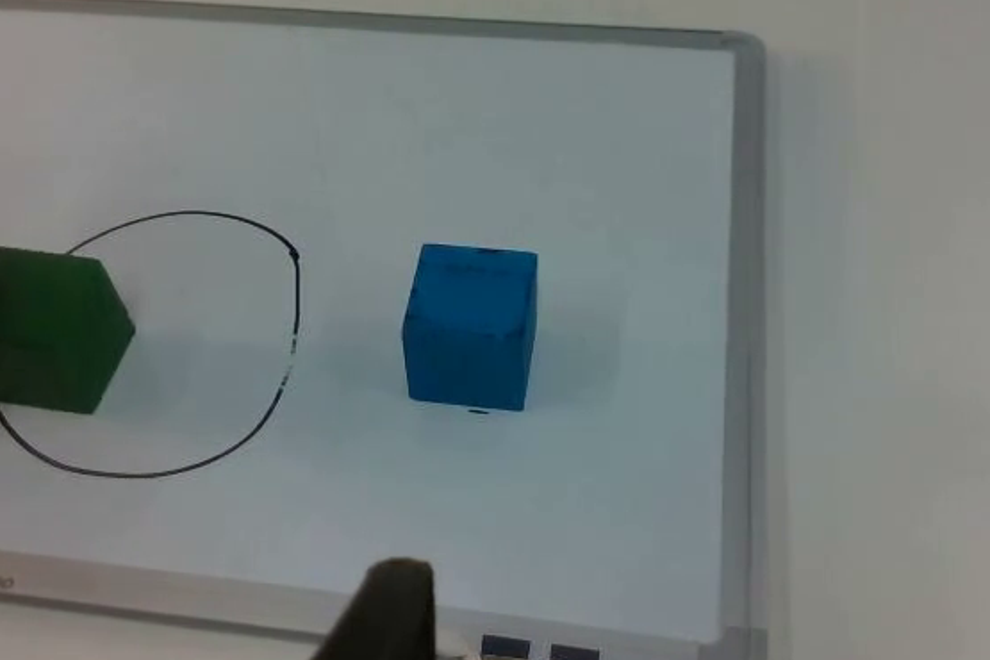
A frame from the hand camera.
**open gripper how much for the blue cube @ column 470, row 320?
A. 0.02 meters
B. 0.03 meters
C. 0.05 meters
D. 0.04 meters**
C

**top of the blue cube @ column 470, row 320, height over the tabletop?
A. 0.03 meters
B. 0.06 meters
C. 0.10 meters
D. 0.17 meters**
B

